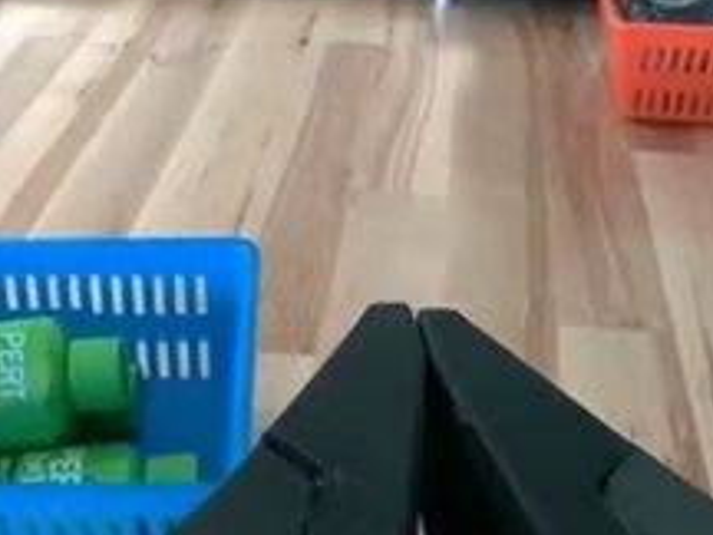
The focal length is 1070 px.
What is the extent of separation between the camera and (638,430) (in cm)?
37.0

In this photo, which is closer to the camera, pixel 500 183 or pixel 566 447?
pixel 566 447

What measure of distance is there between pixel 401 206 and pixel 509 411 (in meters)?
0.408

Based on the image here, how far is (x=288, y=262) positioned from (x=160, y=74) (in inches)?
8.20

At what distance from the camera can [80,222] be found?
0.475m

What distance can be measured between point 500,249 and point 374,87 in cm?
16.9

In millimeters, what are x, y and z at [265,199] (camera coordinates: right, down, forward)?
(-42, -32, 492)

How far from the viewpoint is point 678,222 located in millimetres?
478

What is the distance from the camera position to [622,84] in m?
0.539

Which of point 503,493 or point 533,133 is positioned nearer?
point 503,493

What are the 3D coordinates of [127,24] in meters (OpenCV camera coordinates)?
(-0.147, -0.155, 0.670)

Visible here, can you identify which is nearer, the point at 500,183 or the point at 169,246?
the point at 169,246

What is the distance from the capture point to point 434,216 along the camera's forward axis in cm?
48.2

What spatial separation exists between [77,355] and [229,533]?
0.276 m

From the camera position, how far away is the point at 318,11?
0.688 meters

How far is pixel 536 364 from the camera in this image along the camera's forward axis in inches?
15.66

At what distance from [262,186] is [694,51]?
0.220 m

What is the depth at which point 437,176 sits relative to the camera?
511 mm

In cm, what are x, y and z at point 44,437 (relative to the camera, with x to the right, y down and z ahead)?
(-9.3, 5.0, 31.8)

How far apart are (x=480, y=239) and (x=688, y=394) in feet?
0.388

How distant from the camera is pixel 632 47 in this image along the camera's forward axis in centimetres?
52.2

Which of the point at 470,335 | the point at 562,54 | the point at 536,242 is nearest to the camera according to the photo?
the point at 470,335

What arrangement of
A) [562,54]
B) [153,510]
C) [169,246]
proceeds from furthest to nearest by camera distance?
[562,54] → [169,246] → [153,510]
